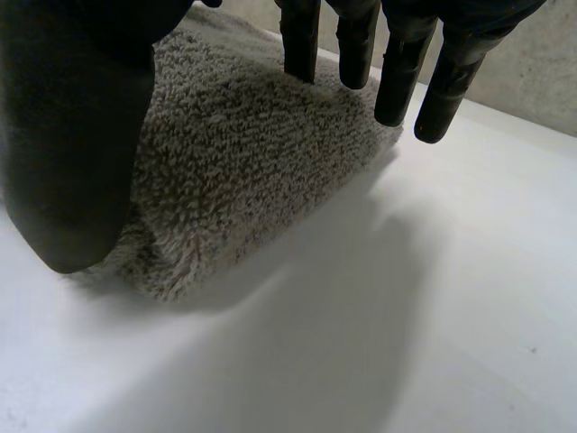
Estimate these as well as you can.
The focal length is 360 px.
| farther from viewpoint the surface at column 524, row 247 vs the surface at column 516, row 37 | the surface at column 516, row 37 |
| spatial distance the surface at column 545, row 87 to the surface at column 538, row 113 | 3.7 cm |
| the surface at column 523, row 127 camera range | 49.4 cm |
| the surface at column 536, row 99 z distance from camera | 52.3 cm |
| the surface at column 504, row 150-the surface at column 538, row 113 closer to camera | the surface at column 504, row 150 |
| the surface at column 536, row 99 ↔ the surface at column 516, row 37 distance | 9.6 cm |
